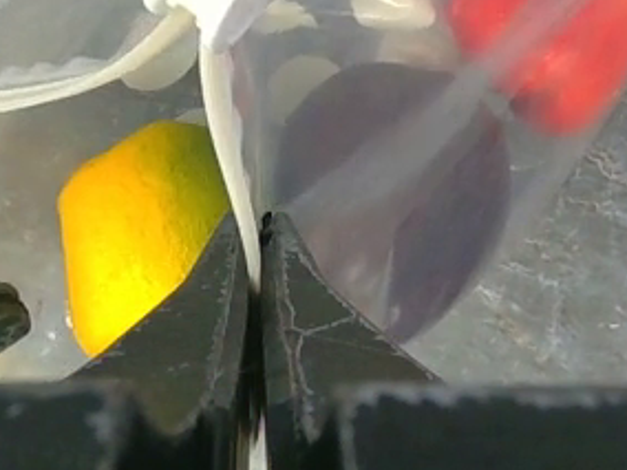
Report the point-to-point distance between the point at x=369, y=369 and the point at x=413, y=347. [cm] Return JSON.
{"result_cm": 26.3}
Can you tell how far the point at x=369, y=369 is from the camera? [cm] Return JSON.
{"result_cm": 8.6}
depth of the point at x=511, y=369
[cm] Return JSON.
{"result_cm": 34.7}
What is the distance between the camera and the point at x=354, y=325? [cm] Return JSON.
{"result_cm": 9.8}
